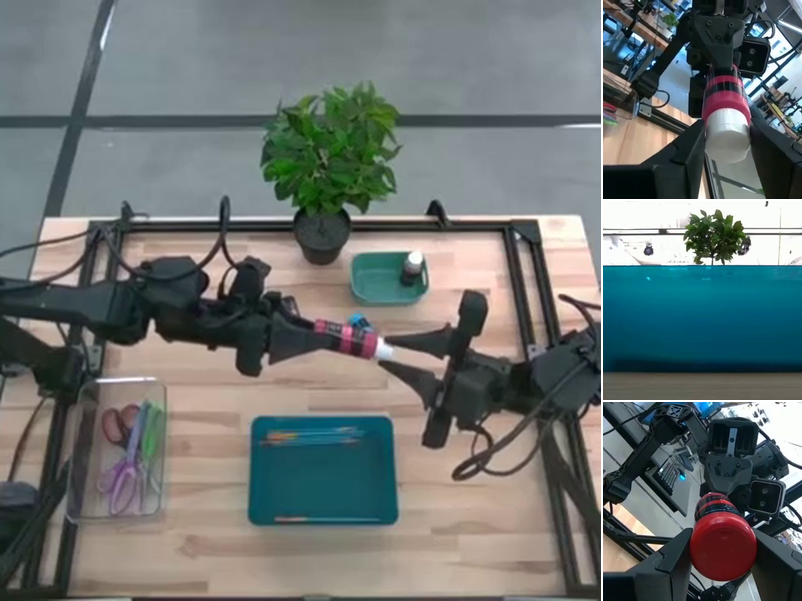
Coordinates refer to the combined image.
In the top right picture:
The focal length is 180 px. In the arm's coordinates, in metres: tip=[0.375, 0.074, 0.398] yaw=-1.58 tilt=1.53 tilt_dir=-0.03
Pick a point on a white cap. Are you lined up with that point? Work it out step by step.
White cap: at (725, 145)
Going straight down, the gripper lands at: (731, 128)
Offset right in the image ≈ -0.001 m
Offset up in the image ≈ -0.012 m
Image right, in the arm's axes = (cos(yaw), sin(yaw)) = (cos(-1.58), sin(-1.58)) = (-0.009, -1.000)
Image up, in the arm's axes = (-sin(yaw), cos(yaw)) = (1.000, -0.009)
Move = offset right × image right + offset up × image up = -0.001 × (-0.009, -1.000) + (-0.012) × (1.000, -0.009) = (-0.012, 0.001) m
Goal = tip + move = (0.375, 0.074) + (-0.012, 0.001) = (0.363, 0.075) m
Distance to move = √((-0.012)² + 0.001²) = 0.012 m
Lined up (within 0.02 m)? 0.012 < 0.02, so yes
